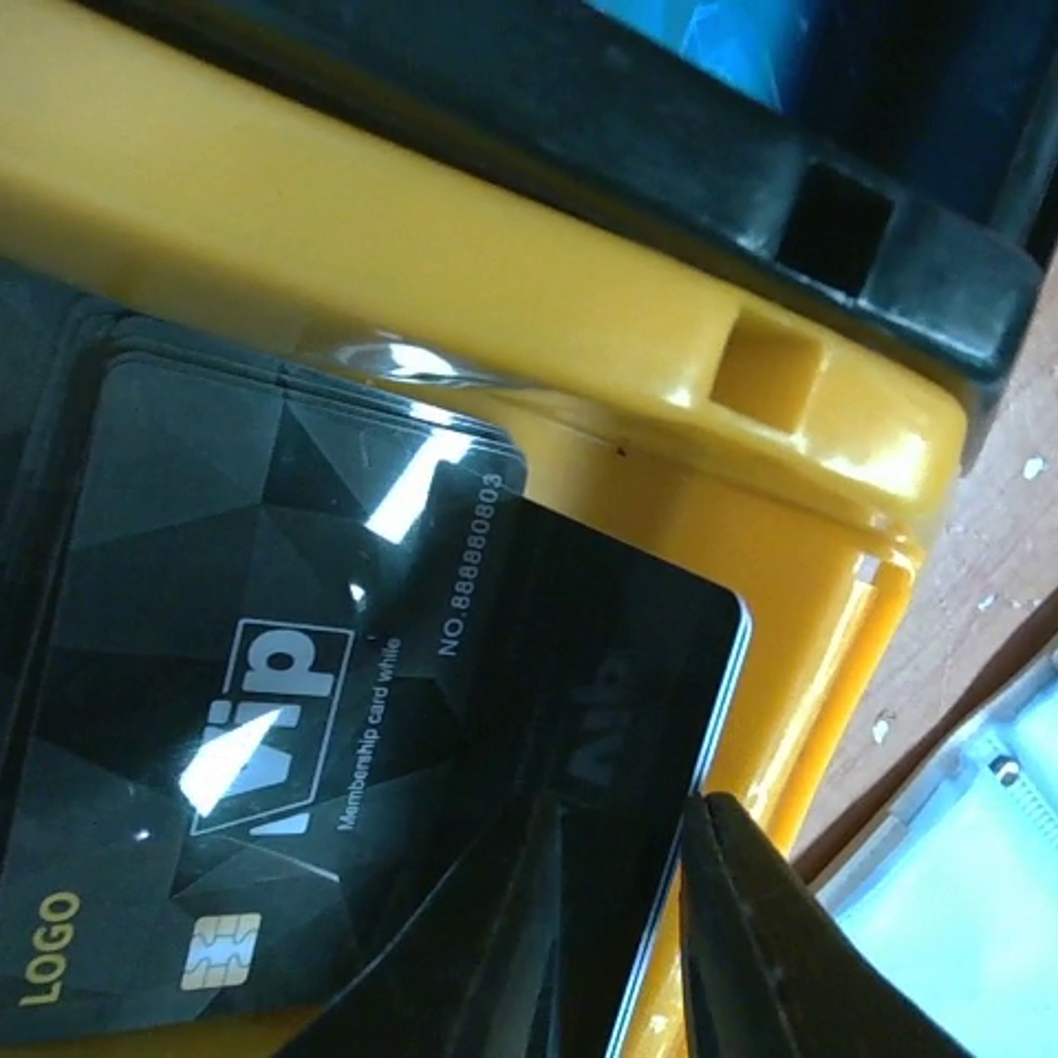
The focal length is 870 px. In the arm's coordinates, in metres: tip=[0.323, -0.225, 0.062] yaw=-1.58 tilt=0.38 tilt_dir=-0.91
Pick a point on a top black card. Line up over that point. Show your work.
Top black card: at (349, 728)
Going straight down, the gripper lands at: (617, 847)
Error right in the image ≈ -0.028 m
Error up in the image ≈ 0.008 m
Image right, in the arm's axes = (cos(yaw), sin(yaw)) = (cos(-1.58), sin(-1.58)) = (-0.009, -1.000)
Image up, in the arm's axes = (-sin(yaw), cos(yaw)) = (1.000, -0.009)
Move = error right × image right + error up × image up = -0.028 × (-0.009, -1.000) + 0.008 × (1.000, -0.009) = (0.008, 0.028) m
Target = tip + move = (0.323, -0.225) + (0.008, 0.028) = (0.331, -0.197) m
Length of the move = √(0.008² + 0.028²) = 0.029 m
Lined up before moving (within 0.02 m)? 0.029 ≥ 0.02, so no
